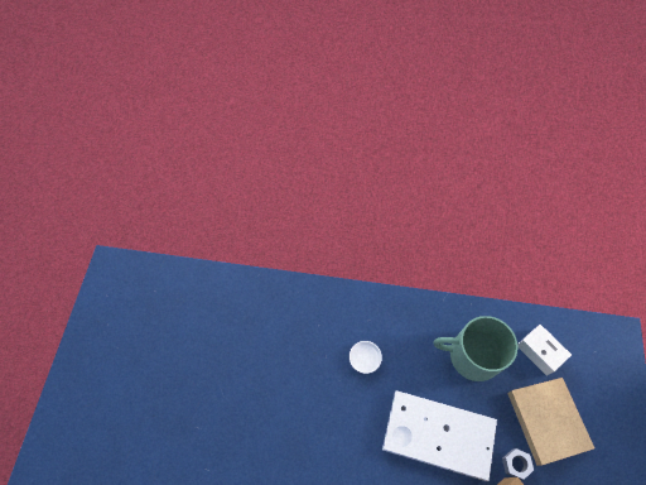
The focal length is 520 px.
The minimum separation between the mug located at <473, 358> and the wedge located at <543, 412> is 33mm.
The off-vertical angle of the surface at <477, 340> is 89 degrees.
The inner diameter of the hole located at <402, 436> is 31mm.
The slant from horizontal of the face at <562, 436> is 12 degrees.
